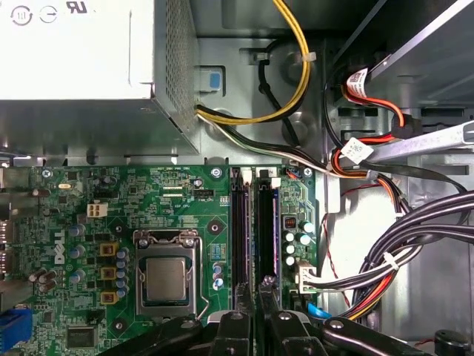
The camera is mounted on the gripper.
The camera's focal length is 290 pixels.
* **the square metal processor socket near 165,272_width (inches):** 1.2
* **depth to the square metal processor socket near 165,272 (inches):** 8.8
